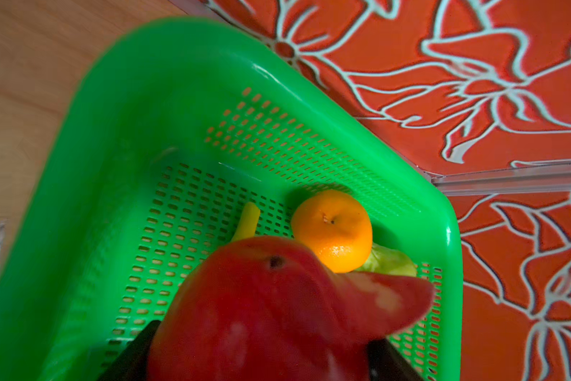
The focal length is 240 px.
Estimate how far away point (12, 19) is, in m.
0.15
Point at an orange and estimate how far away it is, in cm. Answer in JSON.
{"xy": [330, 220], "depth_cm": 24.4}
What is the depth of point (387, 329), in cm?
7.6
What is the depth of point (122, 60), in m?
0.11
